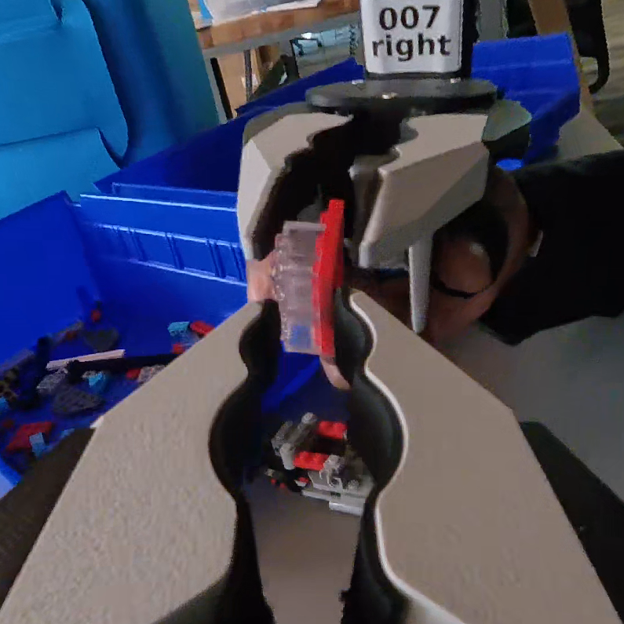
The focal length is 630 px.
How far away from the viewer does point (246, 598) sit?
237mm

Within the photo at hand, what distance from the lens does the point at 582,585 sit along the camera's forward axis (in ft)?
0.226

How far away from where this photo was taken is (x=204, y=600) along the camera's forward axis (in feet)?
0.219

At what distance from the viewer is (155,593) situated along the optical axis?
68 mm

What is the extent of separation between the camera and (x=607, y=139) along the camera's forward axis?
67.0cm

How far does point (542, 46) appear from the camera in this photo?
66.8 centimetres

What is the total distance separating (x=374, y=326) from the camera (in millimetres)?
118

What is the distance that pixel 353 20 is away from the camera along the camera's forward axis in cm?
156.7

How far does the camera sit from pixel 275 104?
0.735 m
